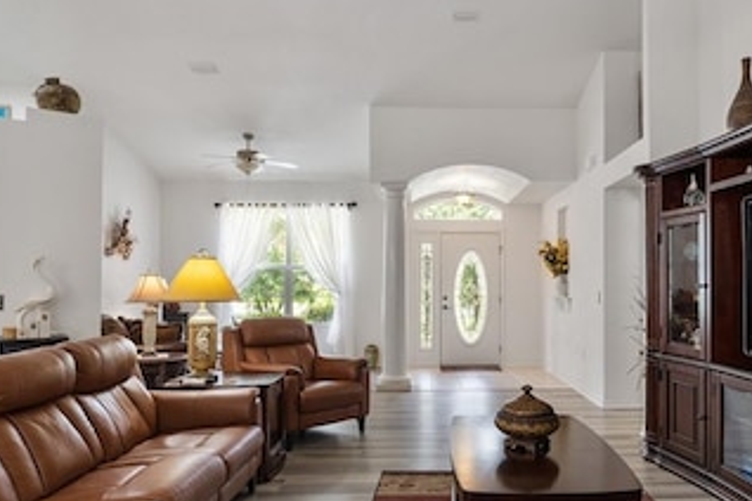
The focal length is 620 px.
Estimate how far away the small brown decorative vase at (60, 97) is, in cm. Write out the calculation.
Edge pixels: (33, 96), (81, 96)
True size: about 31.9 cm
Apparent size = 81 - 33 = 48 px
Distance = focal length * true size / apparent size = 620 * 31.9 / 48 = 412.0 cm
